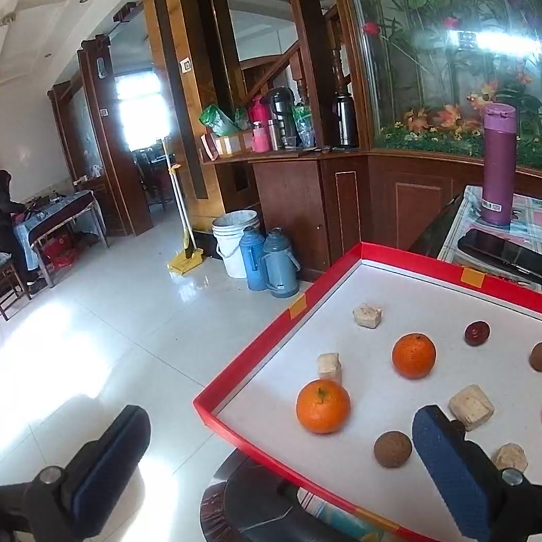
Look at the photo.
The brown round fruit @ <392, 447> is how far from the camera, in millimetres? 169 millimetres.
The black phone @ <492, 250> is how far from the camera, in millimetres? 364 millimetres.
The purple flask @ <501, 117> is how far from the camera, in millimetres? 351 millimetres.
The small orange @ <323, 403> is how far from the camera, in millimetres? 187 millimetres.
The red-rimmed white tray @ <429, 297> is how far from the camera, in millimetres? 305 millimetres.
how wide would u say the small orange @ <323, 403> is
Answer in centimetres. 3.4 centimetres.
